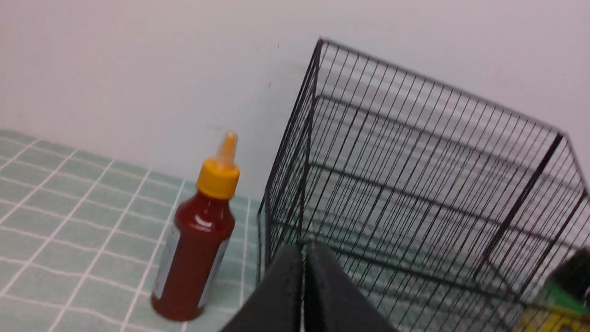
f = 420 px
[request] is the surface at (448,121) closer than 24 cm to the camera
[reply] no
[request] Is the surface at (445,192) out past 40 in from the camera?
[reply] no
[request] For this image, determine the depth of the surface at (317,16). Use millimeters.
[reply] 520 mm
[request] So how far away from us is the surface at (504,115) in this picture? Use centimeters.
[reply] 58.2 cm
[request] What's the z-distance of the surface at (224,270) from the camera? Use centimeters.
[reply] 45.3 cm
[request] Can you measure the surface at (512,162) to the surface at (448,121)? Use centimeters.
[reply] 11.9 cm
